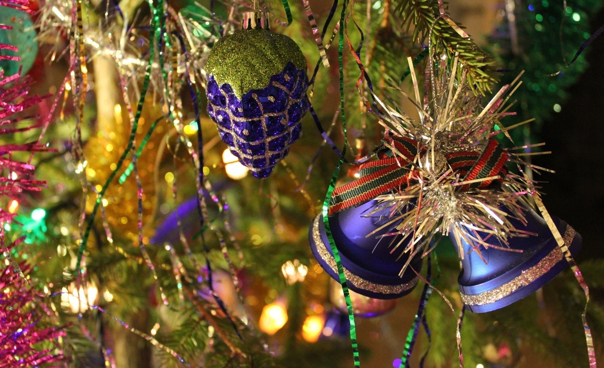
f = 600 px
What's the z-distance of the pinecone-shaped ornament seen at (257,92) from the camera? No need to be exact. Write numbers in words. Three hundred twenty-five millimetres
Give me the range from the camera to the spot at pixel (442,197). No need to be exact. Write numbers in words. Three hundred twenty millimetres
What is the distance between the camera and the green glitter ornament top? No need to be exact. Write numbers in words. Three hundred twenty-three millimetres
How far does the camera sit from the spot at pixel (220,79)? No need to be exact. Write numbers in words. Three hundred twenty-eight millimetres
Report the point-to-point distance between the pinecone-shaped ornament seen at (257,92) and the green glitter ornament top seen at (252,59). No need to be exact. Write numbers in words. Eighteen millimetres
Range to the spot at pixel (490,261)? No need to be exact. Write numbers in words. Three hundred thirty millimetres
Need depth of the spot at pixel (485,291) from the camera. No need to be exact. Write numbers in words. Three hundred twenty-eight millimetres
